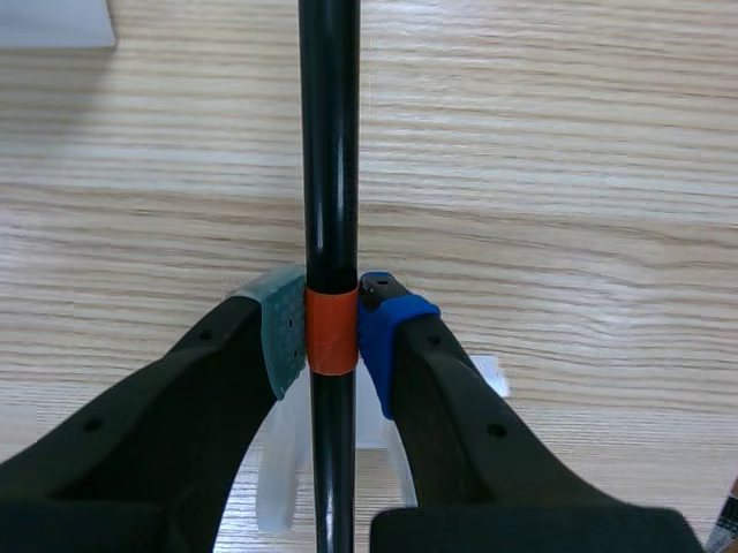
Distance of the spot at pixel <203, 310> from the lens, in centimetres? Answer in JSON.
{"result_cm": 16.8}

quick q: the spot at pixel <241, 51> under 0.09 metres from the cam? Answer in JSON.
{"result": false}

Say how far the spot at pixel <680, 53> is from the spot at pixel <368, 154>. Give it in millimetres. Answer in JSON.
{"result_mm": 103}

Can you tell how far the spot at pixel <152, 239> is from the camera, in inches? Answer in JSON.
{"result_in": 6.2}

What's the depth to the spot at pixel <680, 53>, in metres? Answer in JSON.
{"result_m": 0.140}

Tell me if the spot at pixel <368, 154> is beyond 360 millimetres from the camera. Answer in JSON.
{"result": false}

